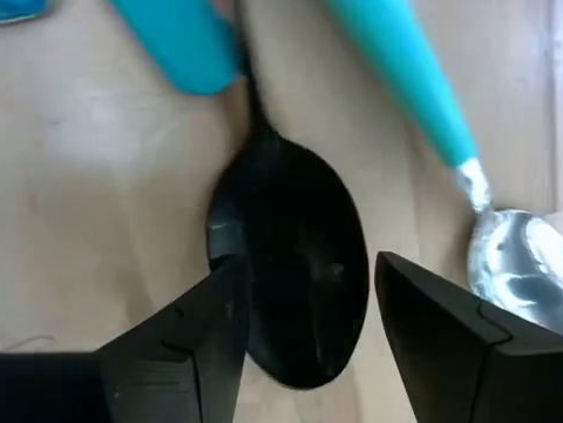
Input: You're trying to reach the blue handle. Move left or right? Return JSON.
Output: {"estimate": "left"}
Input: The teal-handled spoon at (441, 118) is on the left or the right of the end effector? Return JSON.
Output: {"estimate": "right"}
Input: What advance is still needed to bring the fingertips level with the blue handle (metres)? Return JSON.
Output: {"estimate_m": 0.010}
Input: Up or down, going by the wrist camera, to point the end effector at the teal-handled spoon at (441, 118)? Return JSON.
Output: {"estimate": "up"}
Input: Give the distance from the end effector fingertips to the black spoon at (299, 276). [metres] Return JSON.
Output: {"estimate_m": 0.007}
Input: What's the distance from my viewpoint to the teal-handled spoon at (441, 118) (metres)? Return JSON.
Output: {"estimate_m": 0.114}
